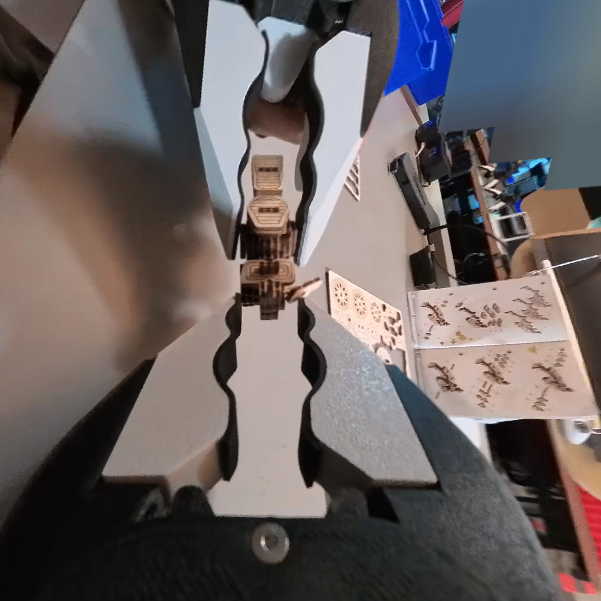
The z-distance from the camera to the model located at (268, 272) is 13.8 centimetres.
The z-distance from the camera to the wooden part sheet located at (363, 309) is 34.2 centimetres.
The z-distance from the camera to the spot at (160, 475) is 5.8 centimetres.
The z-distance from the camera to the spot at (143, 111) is 18.7 centimetres.
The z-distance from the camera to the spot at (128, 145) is 17.1 centimetres.
